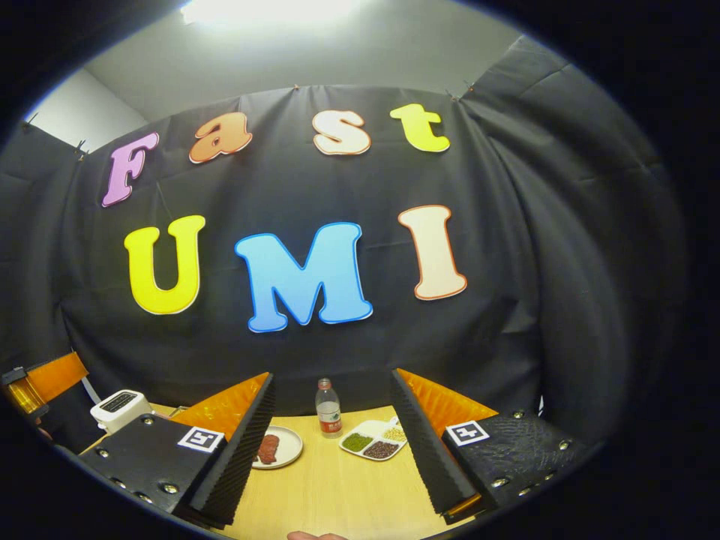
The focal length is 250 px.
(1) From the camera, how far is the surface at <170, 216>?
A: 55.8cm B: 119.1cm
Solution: A
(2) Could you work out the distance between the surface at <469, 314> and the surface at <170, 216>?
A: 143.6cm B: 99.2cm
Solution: B
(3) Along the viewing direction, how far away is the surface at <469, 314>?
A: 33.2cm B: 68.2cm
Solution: B
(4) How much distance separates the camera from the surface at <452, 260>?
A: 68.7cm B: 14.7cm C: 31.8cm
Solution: A
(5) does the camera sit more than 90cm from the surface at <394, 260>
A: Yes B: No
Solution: B
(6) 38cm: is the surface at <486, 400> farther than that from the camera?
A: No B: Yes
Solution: B
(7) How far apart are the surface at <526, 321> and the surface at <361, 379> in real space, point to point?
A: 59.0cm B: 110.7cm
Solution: A
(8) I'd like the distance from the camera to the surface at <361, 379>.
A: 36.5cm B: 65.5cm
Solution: B
